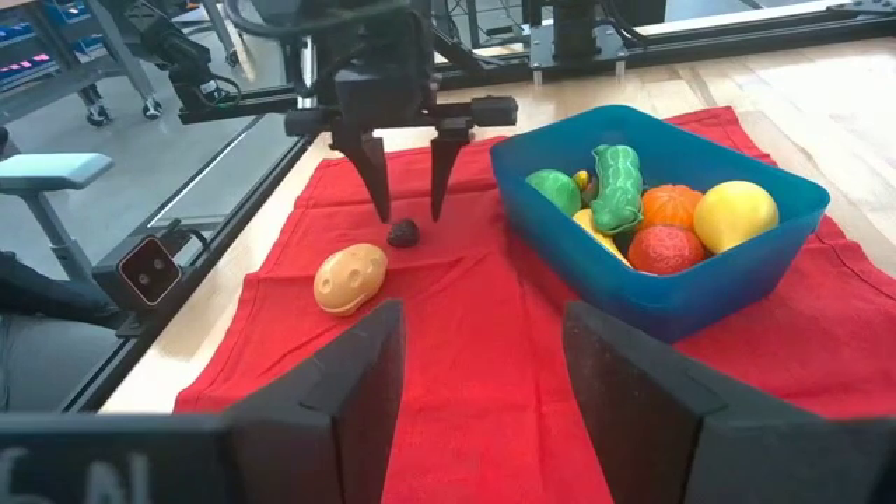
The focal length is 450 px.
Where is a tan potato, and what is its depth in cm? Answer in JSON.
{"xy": [350, 277], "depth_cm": 31.6}
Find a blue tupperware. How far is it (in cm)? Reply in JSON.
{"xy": [669, 305], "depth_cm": 23.0}
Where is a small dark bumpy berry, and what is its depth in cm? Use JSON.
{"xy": [402, 238], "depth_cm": 37.8}
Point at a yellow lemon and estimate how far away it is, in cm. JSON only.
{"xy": [735, 212], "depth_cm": 25.7}
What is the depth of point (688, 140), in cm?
32.3
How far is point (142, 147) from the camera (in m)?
3.238
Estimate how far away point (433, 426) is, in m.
0.246
